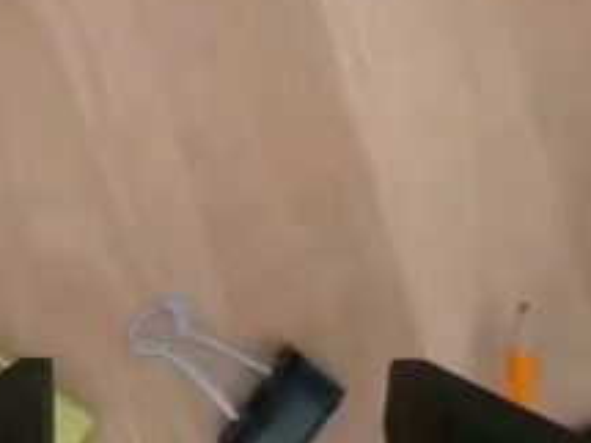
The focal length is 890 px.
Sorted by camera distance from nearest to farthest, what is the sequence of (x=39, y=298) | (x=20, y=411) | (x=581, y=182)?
(x=20, y=411) → (x=39, y=298) → (x=581, y=182)

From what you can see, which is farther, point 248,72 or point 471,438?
point 248,72

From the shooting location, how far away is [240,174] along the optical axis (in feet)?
0.79

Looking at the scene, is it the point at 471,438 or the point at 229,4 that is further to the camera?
the point at 229,4

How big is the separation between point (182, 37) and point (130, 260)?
0.201ft

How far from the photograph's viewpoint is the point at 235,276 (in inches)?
9.44

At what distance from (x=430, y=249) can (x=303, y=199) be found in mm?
37

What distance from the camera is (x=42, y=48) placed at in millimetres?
231

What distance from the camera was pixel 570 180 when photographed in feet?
0.85

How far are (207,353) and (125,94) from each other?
7.3 cm

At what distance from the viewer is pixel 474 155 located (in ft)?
0.84

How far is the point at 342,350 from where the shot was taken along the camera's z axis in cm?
24.5

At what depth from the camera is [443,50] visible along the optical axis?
0.25m

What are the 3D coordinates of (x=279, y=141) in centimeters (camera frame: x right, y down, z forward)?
(-0.6, -2.1, 24.2)

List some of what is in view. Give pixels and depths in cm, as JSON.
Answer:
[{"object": "binder clip", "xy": [251, 394], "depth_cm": 23.8}]

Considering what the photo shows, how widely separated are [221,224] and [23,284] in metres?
0.06

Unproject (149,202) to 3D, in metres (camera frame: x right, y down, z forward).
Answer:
(-0.040, -0.005, 0.236)

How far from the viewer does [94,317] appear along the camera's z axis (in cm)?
23.3
